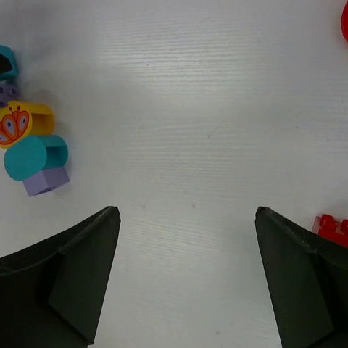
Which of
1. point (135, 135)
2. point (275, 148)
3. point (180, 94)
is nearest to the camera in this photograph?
point (275, 148)

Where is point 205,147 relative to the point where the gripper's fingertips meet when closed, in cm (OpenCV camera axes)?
(2.2, -4.4, 11.2)

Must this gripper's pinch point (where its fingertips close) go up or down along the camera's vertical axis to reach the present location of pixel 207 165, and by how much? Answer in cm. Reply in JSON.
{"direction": "up", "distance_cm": 2.8}

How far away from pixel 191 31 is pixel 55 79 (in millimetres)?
158

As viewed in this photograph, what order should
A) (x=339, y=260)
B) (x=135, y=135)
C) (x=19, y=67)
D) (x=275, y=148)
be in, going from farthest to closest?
(x=19, y=67), (x=135, y=135), (x=275, y=148), (x=339, y=260)

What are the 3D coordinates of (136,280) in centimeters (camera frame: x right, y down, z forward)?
(-4.0, 11.5, 31.1)

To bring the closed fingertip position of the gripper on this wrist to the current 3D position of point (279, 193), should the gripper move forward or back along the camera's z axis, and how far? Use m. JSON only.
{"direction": "forward", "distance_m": 0.094}

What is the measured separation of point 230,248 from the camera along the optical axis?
0.874ft

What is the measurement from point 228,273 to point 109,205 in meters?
0.140

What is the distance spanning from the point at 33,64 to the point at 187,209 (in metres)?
0.232

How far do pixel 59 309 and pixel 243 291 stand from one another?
221mm

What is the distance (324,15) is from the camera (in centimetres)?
21.1

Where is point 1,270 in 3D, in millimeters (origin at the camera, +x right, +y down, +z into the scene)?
(-41, 23, 70)

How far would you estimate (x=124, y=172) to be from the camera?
296 millimetres

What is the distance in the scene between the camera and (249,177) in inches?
9.84

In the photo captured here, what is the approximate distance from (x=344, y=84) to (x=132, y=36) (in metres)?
0.190

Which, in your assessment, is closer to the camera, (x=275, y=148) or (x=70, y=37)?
(x=275, y=148)

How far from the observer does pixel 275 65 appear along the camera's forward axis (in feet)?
0.751

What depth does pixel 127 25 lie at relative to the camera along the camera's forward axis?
271mm

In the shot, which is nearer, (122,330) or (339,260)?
(339,260)

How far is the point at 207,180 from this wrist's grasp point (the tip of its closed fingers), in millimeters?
119

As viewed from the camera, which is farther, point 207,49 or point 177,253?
point 177,253

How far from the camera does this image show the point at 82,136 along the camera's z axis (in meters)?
0.309

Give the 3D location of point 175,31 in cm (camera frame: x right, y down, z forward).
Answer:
(0.2, -12.8, 25.5)

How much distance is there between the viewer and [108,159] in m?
0.301

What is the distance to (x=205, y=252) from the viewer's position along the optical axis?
0.276 metres

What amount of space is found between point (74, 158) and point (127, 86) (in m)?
0.099
